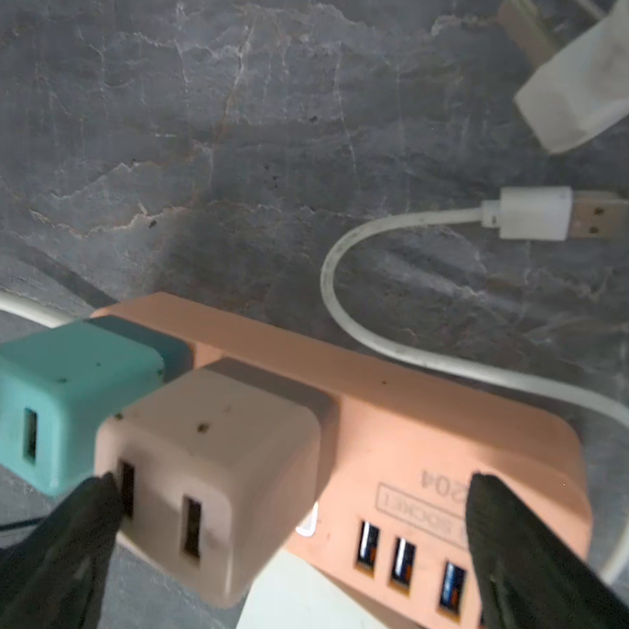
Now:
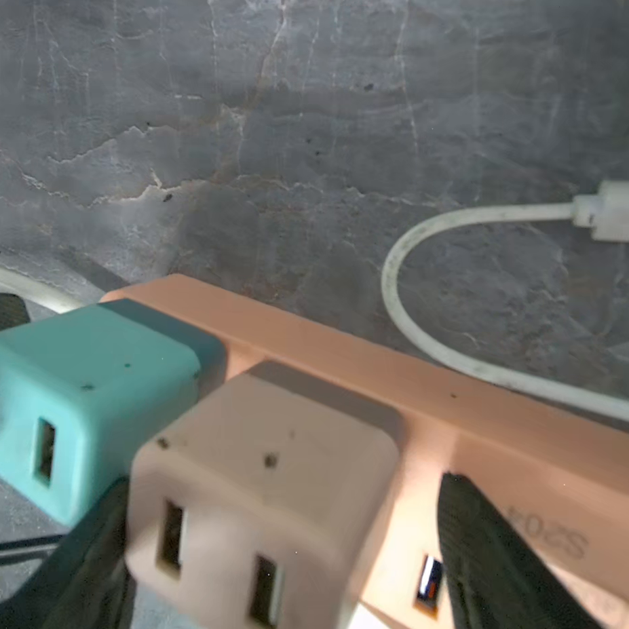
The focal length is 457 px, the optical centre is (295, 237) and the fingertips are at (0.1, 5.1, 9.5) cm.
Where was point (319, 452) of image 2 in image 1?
[246, 421]
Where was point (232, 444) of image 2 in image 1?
[174, 416]
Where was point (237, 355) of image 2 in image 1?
[201, 357]
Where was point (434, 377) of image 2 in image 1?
[370, 367]
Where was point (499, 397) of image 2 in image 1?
[432, 382]
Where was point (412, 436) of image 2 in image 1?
[340, 415]
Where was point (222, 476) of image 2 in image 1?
[160, 437]
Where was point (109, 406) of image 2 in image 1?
[80, 395]
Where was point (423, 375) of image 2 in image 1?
[362, 366]
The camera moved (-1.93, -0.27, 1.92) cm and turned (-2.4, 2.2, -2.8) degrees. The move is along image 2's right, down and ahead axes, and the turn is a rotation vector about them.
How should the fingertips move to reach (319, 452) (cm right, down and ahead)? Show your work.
Match in image 1: (246, 421)
Lens distortion: small
With the camera's turn undone = (246, 421) rotated by (2.4, -2.2, 2.8) degrees = (221, 397)
Shift in x = 221 - 319 = -98 px
Pixels from centre = 221 - 295 = -74 px
Depth = (focal length × move right - pixels from centre × move ahead) / shift = (457 × (-1.93) - (-74) × 1.92) / (-98) = (-882.01 - (-142.08)) / (-98) = -739.93 / (-98) = 7.6 cm
Right of the camera ≈ 0.4 cm
Down from the camera ≈ 3.3 cm
Offset = (right, down, depth) - fingertips = (0.4, 3.3, 7.6) - (0.1, 5.1, 9.5) = (0.3, -1.8, -1.9) cm
Would closing now pinch that exact spot? no
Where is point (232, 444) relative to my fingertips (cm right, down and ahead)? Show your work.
Match in image 1: (174, 416)
Lens distortion: small
With the camera's turn undone = (174, 416) rotated by (2.4, -2.2, 2.8) degrees = (149, 390)
Shift in x = 149 - 232 = -83 px
Pixels from centre = 149 - 295 = -146 px
Depth = (focal length × move right - pixels from centre × move ahead) / shift = (457 × (-1.93) - (-146) × 1.92) / (-83) = (-882.01 - (-280.32)) / (-83) = -601.69 / (-83) = 7.2 cm
Right of the camera ≈ -1.0 cm
Down from the camera ≈ 3.1 cm
Offset = (right, down, depth) - fingertips = (-1.0, 3.1, 7.2) - (0.1, 5.1, 9.5) = (-1.1, -2.0, -2.3) cm
Would closing now pinch that exact spot? no
